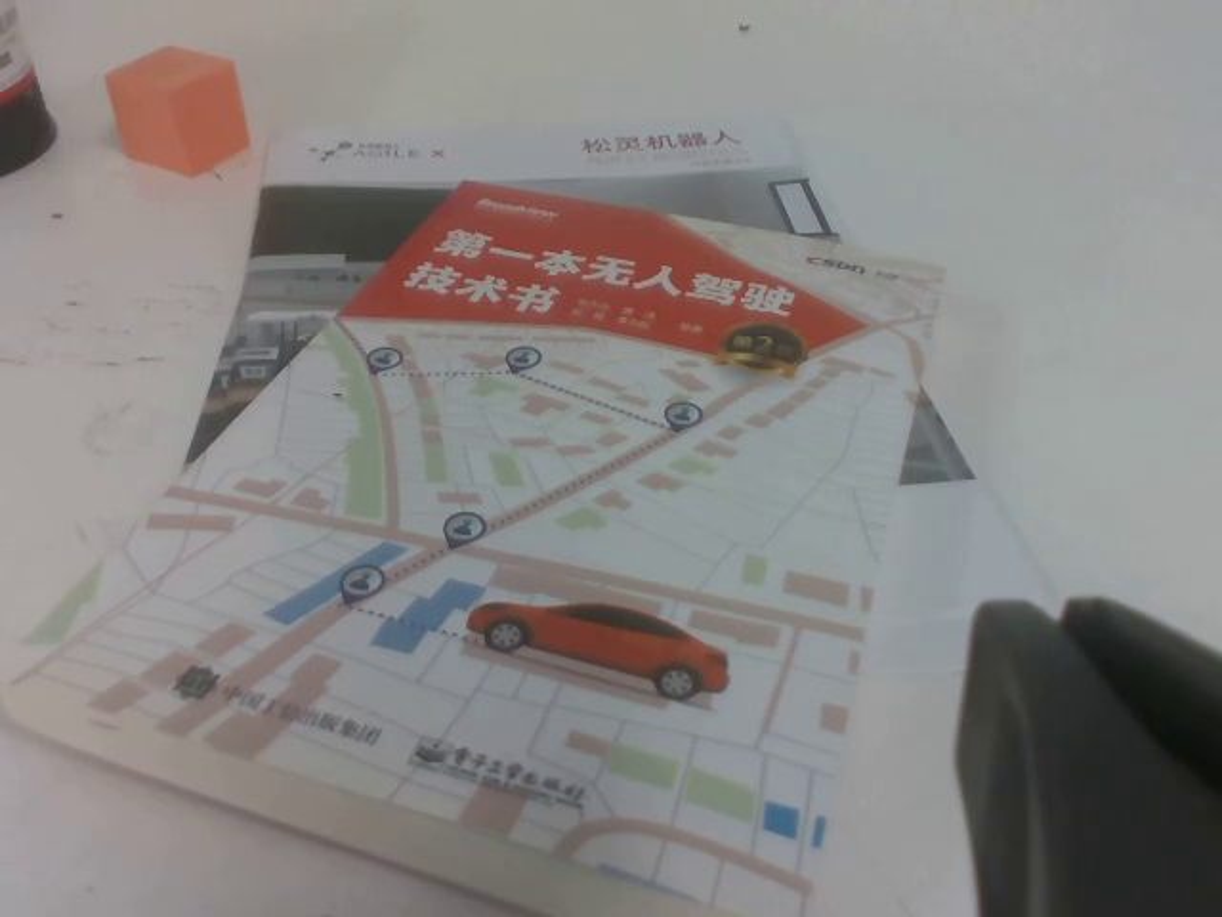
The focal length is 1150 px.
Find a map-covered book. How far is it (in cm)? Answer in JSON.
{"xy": [499, 610], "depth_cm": 26.0}
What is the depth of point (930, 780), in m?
0.24
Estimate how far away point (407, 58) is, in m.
0.52
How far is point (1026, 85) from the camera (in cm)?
50.7
